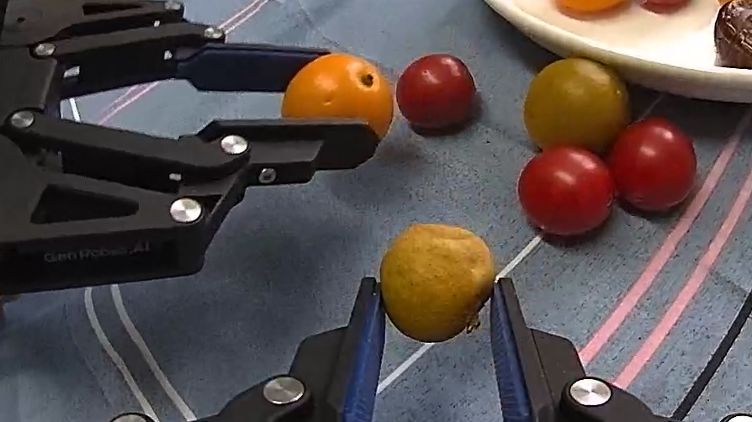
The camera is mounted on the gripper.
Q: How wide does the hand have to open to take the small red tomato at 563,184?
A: ~1.2 in
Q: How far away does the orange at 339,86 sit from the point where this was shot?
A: ~6.5 in
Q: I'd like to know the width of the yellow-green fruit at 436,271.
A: ~1.0 in
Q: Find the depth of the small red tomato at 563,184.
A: ~6.1 in
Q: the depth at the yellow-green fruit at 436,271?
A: ~4.4 in
